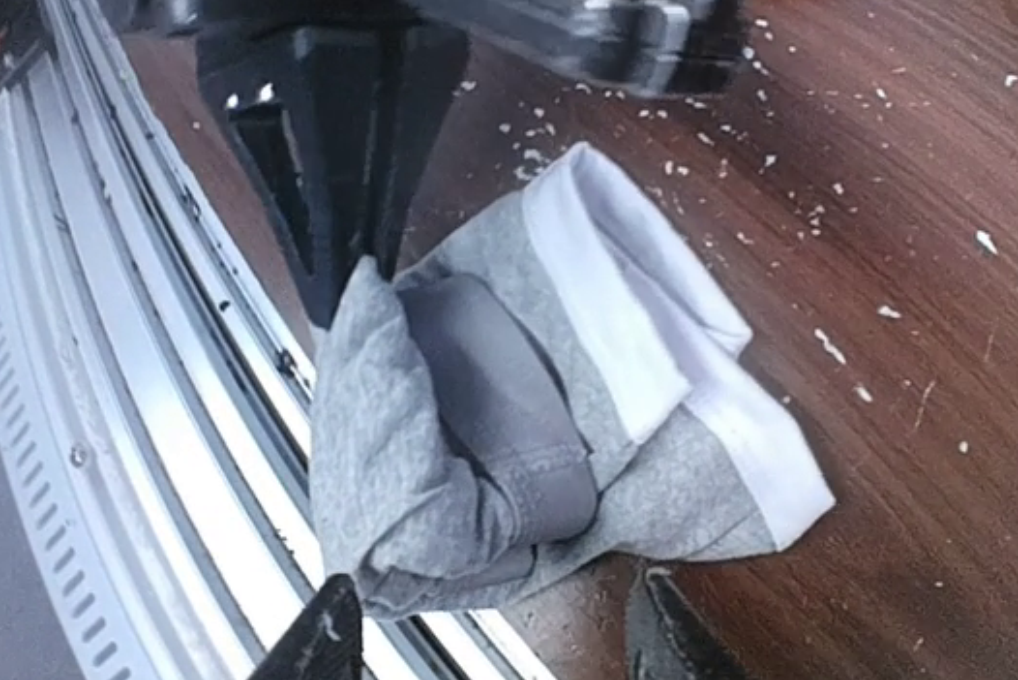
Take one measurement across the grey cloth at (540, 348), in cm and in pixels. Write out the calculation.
Actual span ≈ 10.2 cm
Edges: (509, 197), (584, 563)
Span in pixels = √((584 - 509)² + (563 - 197)²) = 374 px
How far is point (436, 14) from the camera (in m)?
0.097
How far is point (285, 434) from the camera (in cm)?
22.7
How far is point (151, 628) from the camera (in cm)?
19.0
